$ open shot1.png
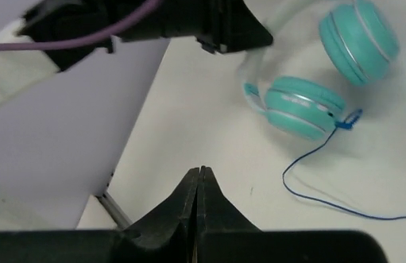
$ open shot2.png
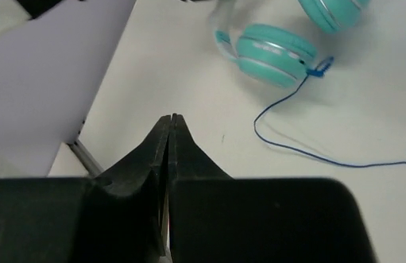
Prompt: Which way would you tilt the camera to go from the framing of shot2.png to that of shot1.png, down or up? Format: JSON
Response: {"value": "up"}

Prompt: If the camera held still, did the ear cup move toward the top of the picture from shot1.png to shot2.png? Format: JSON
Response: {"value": "yes"}

